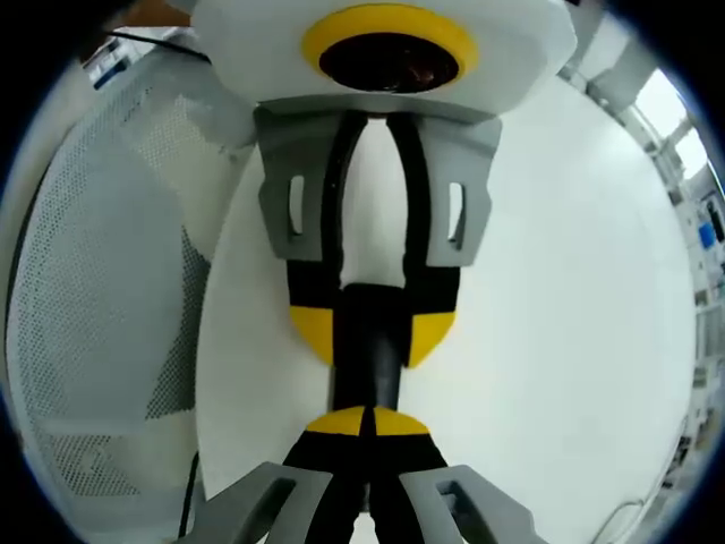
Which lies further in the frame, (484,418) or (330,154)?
(484,418)

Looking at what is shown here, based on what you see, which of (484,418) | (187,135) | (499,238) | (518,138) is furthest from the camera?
(187,135)

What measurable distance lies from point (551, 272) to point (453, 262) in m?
0.134

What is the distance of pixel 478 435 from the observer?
13.0cm

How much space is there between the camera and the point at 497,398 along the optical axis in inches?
5.34

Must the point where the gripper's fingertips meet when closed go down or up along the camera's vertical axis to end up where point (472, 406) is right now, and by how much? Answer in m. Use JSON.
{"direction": "down", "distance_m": 0.022}

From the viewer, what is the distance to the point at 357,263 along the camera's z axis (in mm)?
155

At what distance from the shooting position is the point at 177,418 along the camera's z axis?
0.434 meters

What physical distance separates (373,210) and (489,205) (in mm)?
95

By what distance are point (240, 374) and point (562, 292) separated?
0.255 metres

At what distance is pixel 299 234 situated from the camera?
0.094m

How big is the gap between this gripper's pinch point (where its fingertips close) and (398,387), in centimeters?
0.9

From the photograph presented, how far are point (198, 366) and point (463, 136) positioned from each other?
0.202 metres

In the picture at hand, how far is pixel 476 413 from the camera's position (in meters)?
0.134

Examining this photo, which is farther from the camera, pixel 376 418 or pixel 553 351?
pixel 553 351

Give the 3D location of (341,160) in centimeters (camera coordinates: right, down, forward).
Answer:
(-0.9, -5.2, 8.5)

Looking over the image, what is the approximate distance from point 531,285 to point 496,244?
43mm

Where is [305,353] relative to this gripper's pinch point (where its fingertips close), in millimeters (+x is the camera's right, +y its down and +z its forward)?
(-48, -17, 14)

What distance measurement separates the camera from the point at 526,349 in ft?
0.468

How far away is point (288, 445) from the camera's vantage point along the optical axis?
128 mm

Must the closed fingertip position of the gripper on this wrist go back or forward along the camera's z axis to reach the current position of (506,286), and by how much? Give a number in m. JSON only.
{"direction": "forward", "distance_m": 0.025}

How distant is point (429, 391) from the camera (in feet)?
0.452

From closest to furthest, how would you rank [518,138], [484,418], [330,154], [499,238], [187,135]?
[330,154] < [484,418] < [499,238] < [518,138] < [187,135]

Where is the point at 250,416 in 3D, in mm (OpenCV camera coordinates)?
(-75, 84, 131)

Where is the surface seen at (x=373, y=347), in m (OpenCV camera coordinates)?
(0.005, 0.031, 0.127)

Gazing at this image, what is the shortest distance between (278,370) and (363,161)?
0.546 ft
